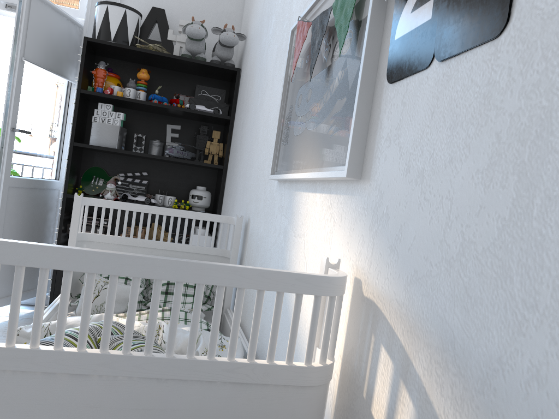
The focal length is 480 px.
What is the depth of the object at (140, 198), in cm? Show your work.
Endpoints: (119, 197), (156, 202)
True size ≈ 23.3 cm
Apparent size = √((156 − 119)² + (202 − 197)²) = 37 px
Depth = focal length × true size / apparent size = 480 × 23.3 / 37 = 302.3 cm
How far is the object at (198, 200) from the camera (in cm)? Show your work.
Endpoints: (200, 186), (200, 212)
True size ≈ 16.7 cm
Apparent size = 212 − 186 = 26 px
Depth = focal length × true size / apparent size = 480 × 16.7 / 26 = 308.3 cm
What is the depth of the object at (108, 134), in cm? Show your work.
Endpoints: (90, 133), (125, 138)
True size ≈ 21.5 cm
Apparent size = √((125 − 90)² + (138 − 133)²) = 35 px
Depth = focal length × true size / apparent size = 480 × 21.5 / 35 = 294.9 cm
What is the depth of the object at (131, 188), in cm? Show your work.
Endpoints: (115, 187), (147, 187)
True size ≈ 20.7 cm
Apparent size = 147 − 115 = 32 px
Depth = focal length × true size / apparent size = 480 × 20.7 / 32 = 310.5 cm
